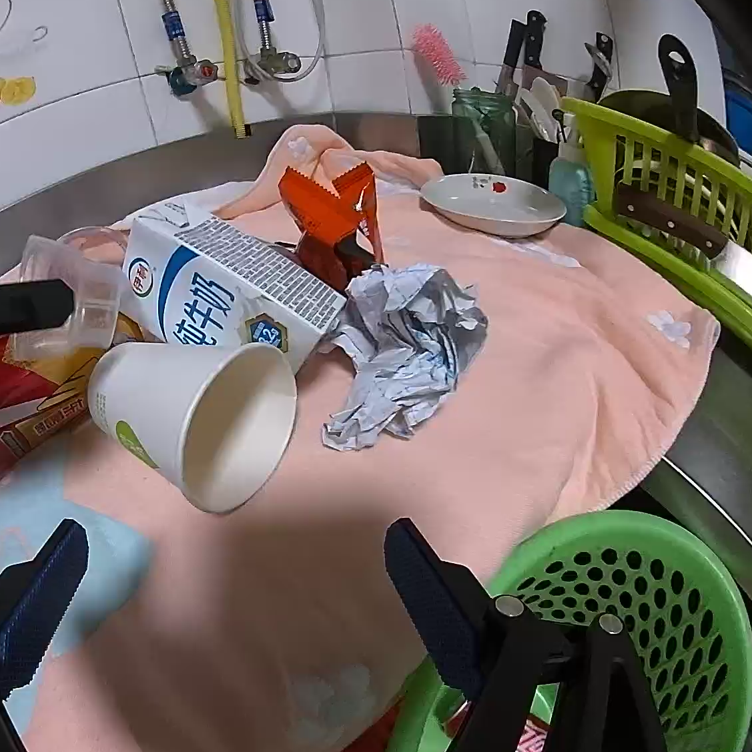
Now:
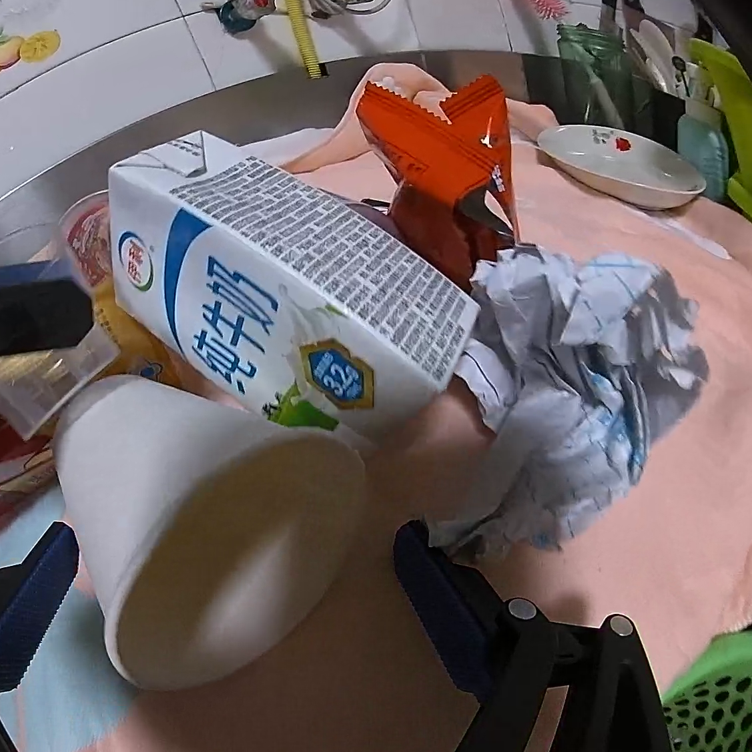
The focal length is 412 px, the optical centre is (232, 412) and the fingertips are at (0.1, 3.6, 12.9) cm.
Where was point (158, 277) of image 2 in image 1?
[156, 287]
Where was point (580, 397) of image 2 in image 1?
[412, 349]
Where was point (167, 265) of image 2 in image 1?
[164, 279]
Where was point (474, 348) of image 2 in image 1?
[348, 330]
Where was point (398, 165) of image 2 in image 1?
[303, 222]
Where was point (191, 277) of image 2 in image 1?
[180, 286]
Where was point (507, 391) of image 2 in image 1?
[371, 354]
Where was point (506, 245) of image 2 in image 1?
[368, 268]
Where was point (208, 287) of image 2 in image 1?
[191, 291]
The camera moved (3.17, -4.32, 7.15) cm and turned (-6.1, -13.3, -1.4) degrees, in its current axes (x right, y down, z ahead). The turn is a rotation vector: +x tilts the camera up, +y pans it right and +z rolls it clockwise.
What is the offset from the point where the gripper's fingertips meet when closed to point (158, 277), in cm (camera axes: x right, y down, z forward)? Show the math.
In image 1: (156, 287)
Lens distortion: small
With the camera's turn undone = (156, 287) rotated by (6.1, 13.3, 1.4) degrees = (255, 239)
Shift in x = 255 − 158 = 97 px
Pixels from centre = 255 − 232 = 23 px
Depth = (focal length × move right − pixels from centre × move ahead) / shift = (412 × 3.17 − 23 × 7.15) / 97 = (1306.04 − 164.45) / 97 = 1141.59 / 97 = 11.8 cm
Right of the camera ≈ -2.3 cm
Down from the camera ≈ -4.1 cm
From the fingertips = (right, down, depth) − fingertips = (-2.3, -4.1, 11.8) − (0.1, 3.6, 12.9) = (-2.4, -7.7, -1.1) cm
Between the fingers? no
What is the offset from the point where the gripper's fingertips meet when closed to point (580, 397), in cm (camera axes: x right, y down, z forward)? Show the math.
In image 1: (412, 349)
Lens distortion: too large to triangulate
Estimated depth ≈ 8.2 cm
Right of the camera ≈ 9.4 cm
Down from the camera ≈ -0.4 cm
From the fingertips = (right, down, depth) − fingertips = (9.4, -0.4, 8.2) − (0.1, 3.6, 12.9) = (9.3, -4.0, -4.7) cm
Between the fingers? no
